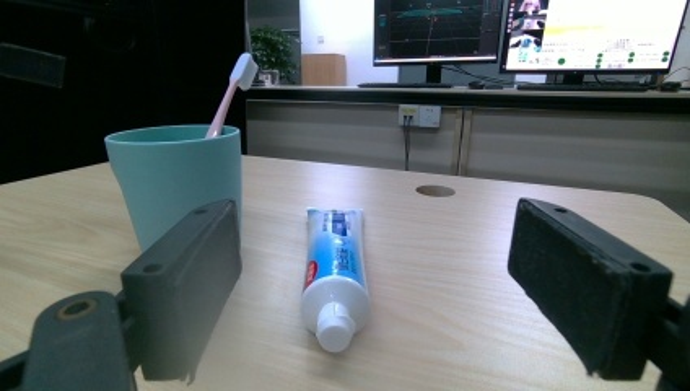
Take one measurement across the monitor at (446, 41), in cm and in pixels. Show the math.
Actual size ≈ 58.5 cm
Endpoints: (373, 41), (498, 41)
Size in pixels = 498 - 373 = 125 px
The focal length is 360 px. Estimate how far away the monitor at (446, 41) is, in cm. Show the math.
Distance from the camera = focal length * actual size / size in pixels = 360 * 58.5 / 125 = 168.5 cm
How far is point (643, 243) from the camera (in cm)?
30.8
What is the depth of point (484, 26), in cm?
156.4
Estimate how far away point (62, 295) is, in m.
0.232
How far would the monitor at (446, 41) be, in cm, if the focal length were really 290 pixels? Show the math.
Distance from the camera = focal length * actual size / size in pixels = 290 * 58.5 / 125 = 135.7 cm
